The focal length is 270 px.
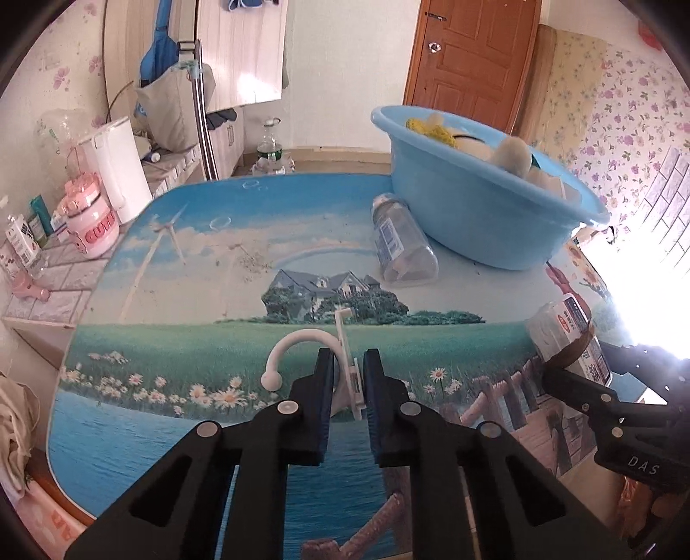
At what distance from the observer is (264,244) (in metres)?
0.207

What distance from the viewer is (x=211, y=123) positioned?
29.58 inches

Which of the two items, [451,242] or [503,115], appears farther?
[503,115]

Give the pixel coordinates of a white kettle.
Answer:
(117, 172)

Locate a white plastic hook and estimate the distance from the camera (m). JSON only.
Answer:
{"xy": [303, 334], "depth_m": 0.135}

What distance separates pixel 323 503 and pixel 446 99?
1905 millimetres

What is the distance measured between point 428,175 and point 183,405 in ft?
0.708

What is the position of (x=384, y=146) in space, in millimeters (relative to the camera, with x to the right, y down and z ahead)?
(254, -938, 1566)

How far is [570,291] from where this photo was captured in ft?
0.682

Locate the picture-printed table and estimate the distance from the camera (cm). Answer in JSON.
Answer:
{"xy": [194, 267], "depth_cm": 18.4}

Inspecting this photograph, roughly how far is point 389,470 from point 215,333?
12.6 cm

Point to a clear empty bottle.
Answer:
(401, 241)

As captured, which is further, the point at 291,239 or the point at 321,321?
the point at 291,239

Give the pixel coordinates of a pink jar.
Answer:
(91, 220)

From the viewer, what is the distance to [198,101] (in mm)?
463

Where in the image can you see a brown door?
(470, 60)

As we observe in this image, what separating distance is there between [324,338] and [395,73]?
5.544 feet

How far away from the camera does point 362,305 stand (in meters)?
0.173

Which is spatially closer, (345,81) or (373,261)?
(373,261)

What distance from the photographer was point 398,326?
16.4 cm

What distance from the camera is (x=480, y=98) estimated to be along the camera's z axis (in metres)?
1.268

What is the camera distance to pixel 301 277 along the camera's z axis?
0.185 m

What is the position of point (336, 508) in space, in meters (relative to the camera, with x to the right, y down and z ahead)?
(-0.005, 0.101, 0.090)
